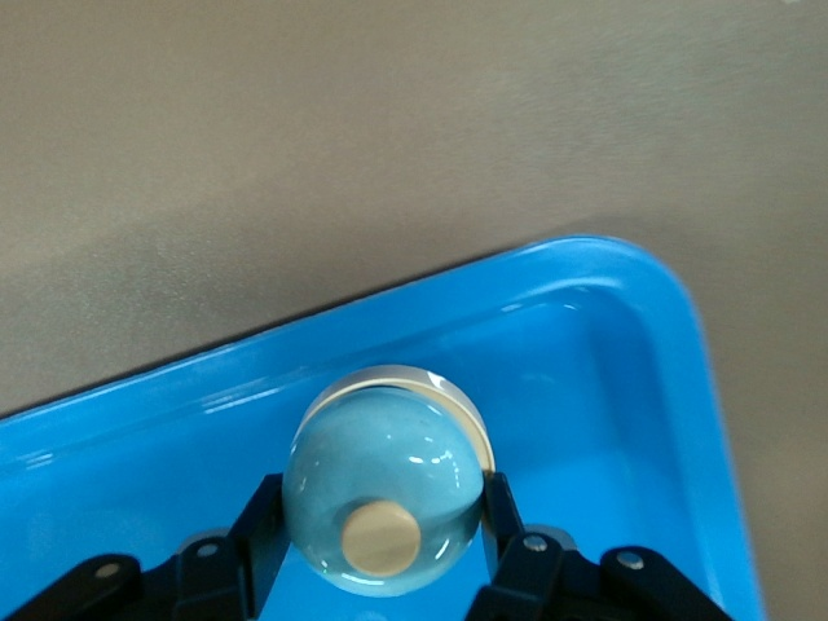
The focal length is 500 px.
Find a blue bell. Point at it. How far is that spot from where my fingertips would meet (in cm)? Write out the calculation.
Where the fingertips would meet: pixel (384, 494), depth ≈ 16.4 cm
Blue bell: pixel (381, 490), depth ≈ 12.6 cm
Forward = object depth - fingertip depth = 12.6 - 16.4 = -3.8 cm
Right of the fingertips ≈ 0.2 cm
Down from the fingertips ≈ -1.5 cm
Total distance = sqrt(forward^2 + right^2 + down^2) = sqrt((-3.8)^2 + 0.2^2 + (-1.5)^2) = 4.1 cm
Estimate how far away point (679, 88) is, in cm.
15.7
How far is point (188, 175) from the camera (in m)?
0.166
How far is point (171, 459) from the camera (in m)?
0.187
